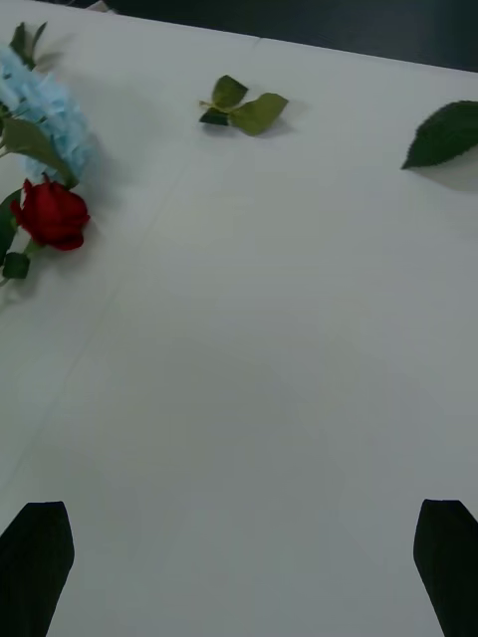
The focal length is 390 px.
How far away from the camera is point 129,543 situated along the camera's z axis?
0.356 metres

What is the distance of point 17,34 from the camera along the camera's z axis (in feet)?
1.901

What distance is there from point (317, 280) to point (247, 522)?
0.222 m

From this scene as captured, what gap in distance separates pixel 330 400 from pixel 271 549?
132 mm

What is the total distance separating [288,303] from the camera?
0.368 meters

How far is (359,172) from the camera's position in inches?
14.93

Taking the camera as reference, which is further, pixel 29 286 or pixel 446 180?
pixel 29 286

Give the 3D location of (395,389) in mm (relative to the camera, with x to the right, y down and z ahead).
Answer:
(134, 58, 324)

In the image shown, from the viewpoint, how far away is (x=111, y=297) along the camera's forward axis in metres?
0.428

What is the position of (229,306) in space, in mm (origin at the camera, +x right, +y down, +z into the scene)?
(-4, -14, 385)

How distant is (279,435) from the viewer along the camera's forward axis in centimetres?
34.1

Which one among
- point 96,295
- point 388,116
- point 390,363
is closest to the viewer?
point 390,363

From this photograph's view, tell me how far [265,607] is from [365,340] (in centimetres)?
23.4

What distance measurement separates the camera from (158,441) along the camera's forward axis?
372mm

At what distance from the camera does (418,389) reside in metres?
0.319

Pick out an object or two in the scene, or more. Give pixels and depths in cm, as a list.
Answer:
- blue flower (45,110): 40.6 cm

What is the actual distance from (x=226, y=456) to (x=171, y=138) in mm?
359

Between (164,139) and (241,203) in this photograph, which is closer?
(241,203)
